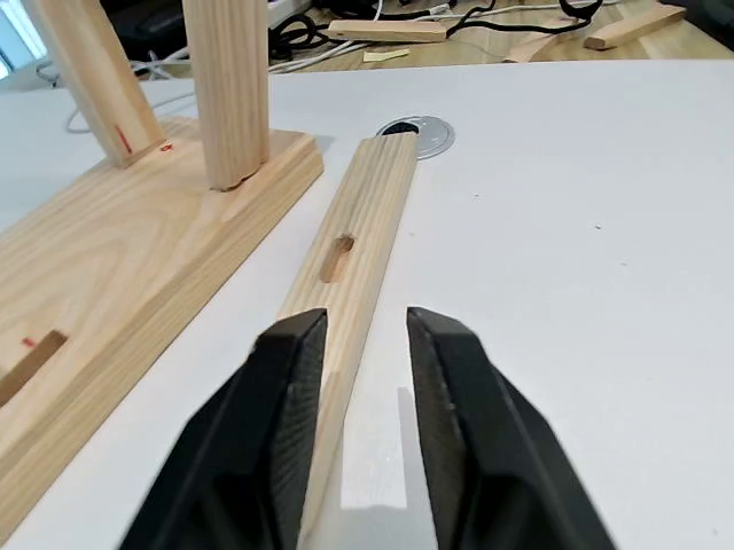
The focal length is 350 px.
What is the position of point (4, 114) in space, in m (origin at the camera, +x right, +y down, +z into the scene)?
(-0.447, -0.224, 0.417)

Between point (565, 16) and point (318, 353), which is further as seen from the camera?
point (565, 16)

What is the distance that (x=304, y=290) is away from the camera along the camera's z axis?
15.5 centimetres

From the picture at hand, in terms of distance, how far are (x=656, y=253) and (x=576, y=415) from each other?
3.68 inches

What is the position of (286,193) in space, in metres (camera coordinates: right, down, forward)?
(-0.049, -0.062, 0.212)

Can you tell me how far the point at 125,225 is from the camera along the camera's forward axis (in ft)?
0.61

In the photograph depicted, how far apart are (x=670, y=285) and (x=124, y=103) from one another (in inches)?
11.91

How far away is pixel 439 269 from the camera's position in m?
0.17

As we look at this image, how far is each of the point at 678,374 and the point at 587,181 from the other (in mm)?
118

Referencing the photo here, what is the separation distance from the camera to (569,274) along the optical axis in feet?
0.53

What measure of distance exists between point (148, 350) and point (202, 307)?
31 millimetres

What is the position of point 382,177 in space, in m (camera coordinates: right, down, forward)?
(0.009, -0.068, 0.201)

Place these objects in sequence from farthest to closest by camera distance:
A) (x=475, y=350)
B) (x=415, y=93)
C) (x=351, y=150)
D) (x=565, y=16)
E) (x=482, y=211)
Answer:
(x=565, y=16), (x=415, y=93), (x=351, y=150), (x=482, y=211), (x=475, y=350)

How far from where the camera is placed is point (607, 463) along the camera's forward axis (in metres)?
0.11

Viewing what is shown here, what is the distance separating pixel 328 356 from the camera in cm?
13.3

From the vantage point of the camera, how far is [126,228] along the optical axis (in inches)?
7.29

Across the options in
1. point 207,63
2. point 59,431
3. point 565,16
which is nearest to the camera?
point 59,431

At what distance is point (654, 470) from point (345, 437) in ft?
0.33

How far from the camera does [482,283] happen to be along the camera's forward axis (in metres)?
0.16

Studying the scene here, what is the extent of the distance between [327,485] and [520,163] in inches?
8.14

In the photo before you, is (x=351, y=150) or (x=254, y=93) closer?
(x=254, y=93)

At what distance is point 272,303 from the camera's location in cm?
17.5

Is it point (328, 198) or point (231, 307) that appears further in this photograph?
point (328, 198)
